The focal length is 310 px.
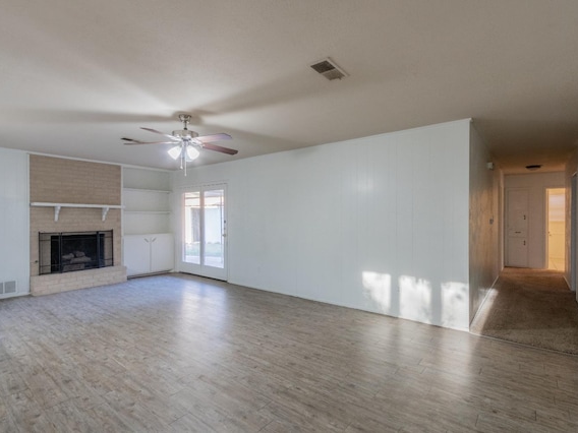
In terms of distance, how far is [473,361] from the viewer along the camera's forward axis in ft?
10.1

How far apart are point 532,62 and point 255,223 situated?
480 cm

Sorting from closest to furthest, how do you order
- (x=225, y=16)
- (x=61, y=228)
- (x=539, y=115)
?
(x=225, y=16) → (x=539, y=115) → (x=61, y=228)

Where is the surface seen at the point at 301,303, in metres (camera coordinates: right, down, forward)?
(0.21, 1.45, 5.18)

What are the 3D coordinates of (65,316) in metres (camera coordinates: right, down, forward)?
(-3.20, 1.44, 4.46)

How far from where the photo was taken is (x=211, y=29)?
2022 mm

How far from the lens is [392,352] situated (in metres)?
3.30

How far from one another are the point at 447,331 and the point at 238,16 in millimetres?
4015

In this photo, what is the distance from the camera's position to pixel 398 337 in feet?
12.1

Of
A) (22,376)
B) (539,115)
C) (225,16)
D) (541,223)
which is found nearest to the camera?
(225,16)

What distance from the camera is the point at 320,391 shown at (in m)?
2.56

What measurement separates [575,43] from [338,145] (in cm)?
311

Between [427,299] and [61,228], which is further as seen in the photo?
[61,228]

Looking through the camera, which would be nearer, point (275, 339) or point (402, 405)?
point (402, 405)

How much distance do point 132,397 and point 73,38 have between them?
2688 mm

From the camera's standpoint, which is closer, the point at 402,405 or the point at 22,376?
the point at 402,405

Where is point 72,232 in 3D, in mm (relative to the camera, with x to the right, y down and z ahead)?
(-4383, 320, 6316)

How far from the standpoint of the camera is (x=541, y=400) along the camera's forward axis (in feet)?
7.94

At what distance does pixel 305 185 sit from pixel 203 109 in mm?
2475

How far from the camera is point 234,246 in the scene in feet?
21.8

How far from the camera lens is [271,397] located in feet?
8.14

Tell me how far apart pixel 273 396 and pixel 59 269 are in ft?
18.7

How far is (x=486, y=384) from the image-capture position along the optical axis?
2.66 meters
